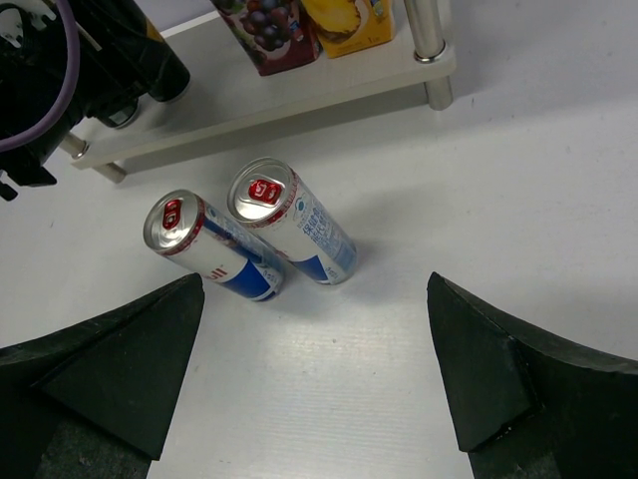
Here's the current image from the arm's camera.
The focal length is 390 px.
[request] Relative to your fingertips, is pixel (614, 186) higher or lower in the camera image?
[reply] higher
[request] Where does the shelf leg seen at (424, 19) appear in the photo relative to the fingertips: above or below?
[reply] above
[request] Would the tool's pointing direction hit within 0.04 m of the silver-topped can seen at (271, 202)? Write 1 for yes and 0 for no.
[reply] 0
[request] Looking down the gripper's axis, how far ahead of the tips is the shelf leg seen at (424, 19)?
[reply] around 0.254 m
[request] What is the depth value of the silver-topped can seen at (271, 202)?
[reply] around 0.256 m
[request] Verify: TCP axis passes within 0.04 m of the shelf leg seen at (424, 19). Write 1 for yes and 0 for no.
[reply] 0
